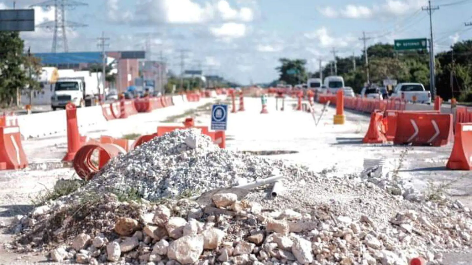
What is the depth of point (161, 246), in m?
8.523
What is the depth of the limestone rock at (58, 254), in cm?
892.2
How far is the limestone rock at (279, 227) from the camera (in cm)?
862.5
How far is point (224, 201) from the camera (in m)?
9.219
